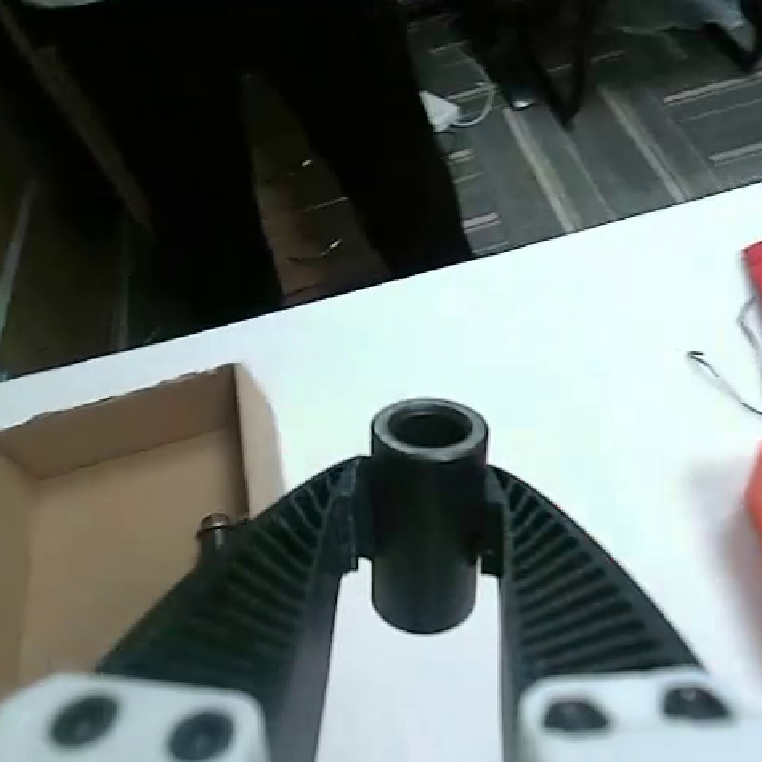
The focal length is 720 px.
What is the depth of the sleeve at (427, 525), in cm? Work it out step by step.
Physical size ≈ 4.6 cm
Endpoints: (423, 634), (433, 400)
Apparent size = √((433 - 423)² + (634 - 400)²) = 234 px
Distance from the camera = focal length × physical size / apparent size = 720 × 4.6 / 234 = 14.2 cm
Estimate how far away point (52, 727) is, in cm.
7.2
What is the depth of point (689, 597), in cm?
32.5
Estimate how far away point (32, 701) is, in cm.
7.6
